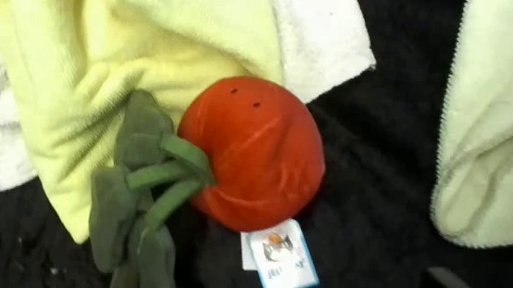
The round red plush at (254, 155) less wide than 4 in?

Yes

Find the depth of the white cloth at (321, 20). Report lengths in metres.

0.29 m

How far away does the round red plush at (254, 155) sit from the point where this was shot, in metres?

0.25 m

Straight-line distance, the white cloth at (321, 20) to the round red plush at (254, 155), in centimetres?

10 cm

